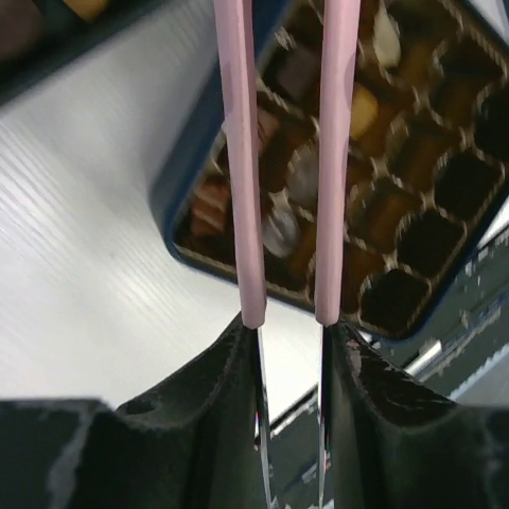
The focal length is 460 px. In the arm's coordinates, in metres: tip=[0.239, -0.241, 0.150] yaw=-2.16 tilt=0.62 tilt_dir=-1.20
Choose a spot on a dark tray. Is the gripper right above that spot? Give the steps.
Dark tray: pixel (457, 105)
Where the gripper would land: (211, 217)
Gap right in the image ~ 0.153 m
Gap up in the image ~ 0.054 m
Image right, in the arm's axes = (cos(yaw), sin(yaw)) = (cos(-2.16), sin(-2.16)) = (-0.556, -0.831)
Image up, in the arm's axes = (-sin(yaw), cos(yaw)) = (0.831, -0.556)
Move = gap right * image right + gap up * image up = 0.153 * (-0.556, -0.831) + 0.054 * (0.831, -0.556) = (-0.040, -0.157) m
Goal = tip + move = (0.239, -0.241) + (-0.040, -0.157) = (0.199, -0.398) m
Distance to move = sqrt((-0.040)**2 + (-0.157)**2) = 0.162 m
Lined up (within 0.02 m)? 0.162 >= 0.02, so no
